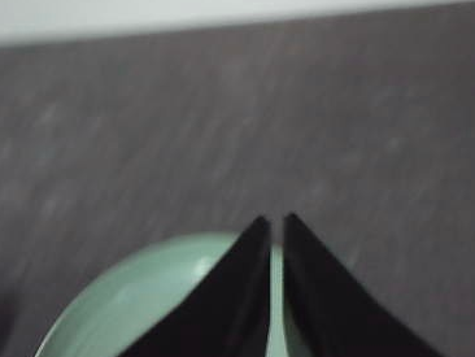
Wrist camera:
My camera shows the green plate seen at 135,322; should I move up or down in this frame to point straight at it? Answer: down
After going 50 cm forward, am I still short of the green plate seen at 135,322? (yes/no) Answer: no
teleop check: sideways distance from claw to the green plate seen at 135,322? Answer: left 10.1 cm
